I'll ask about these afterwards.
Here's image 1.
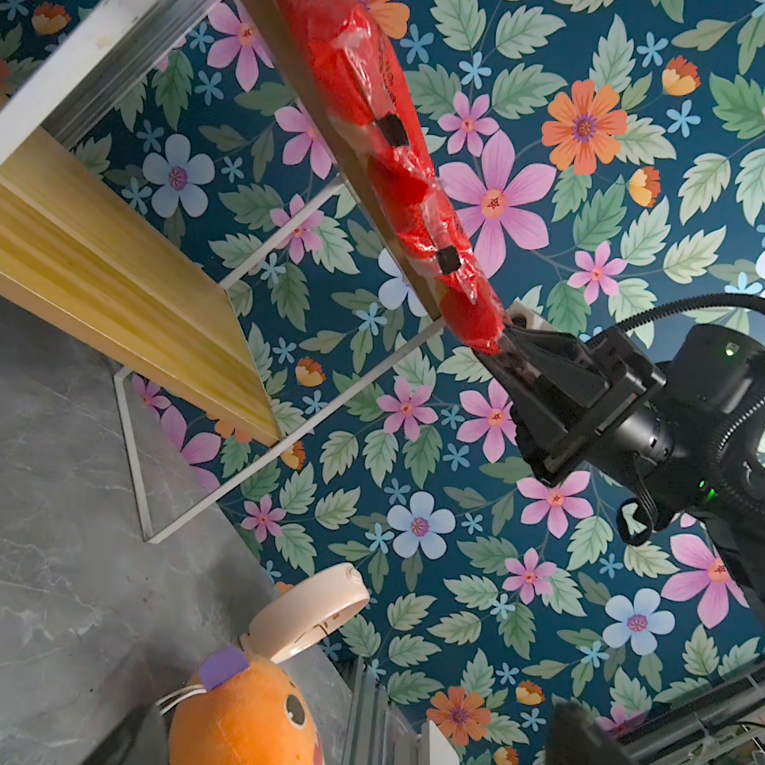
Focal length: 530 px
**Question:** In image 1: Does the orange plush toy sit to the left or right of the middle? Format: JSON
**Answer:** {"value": "left"}

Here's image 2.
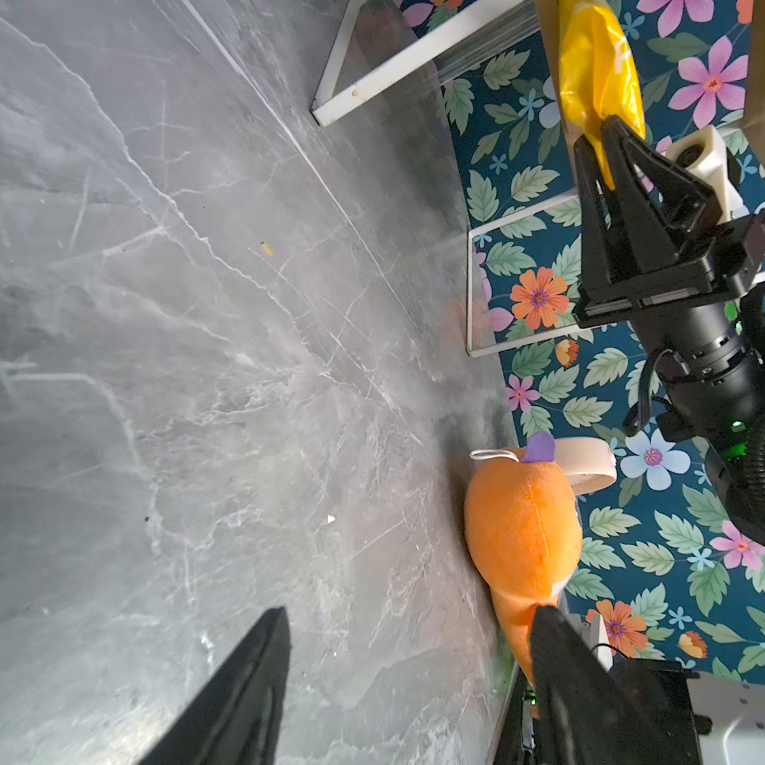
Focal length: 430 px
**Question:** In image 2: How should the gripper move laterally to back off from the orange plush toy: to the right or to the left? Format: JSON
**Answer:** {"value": "left"}

